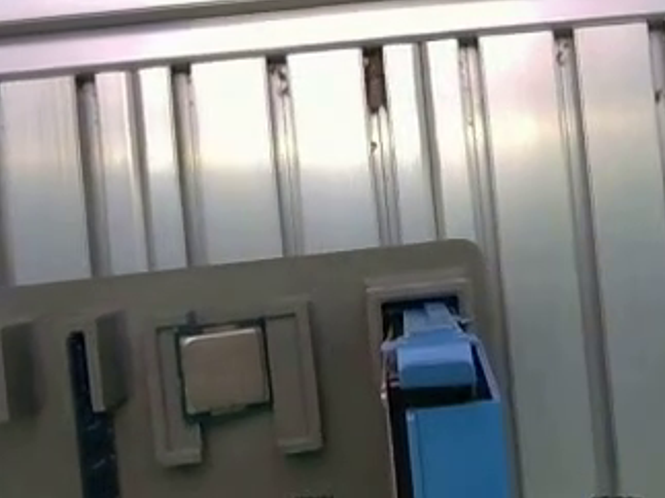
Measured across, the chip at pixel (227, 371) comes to 33 millimetres.
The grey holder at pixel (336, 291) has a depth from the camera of 328 millimetres.
